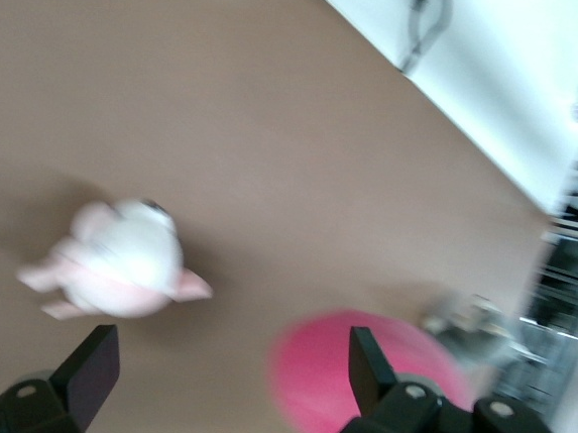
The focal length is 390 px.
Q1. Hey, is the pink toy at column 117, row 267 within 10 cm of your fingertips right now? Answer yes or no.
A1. no

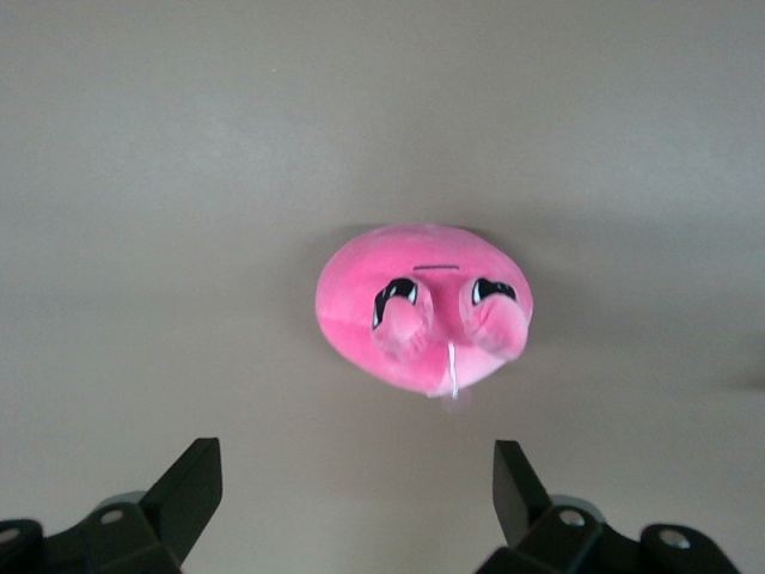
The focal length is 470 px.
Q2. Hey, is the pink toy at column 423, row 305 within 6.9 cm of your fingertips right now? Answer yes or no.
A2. no

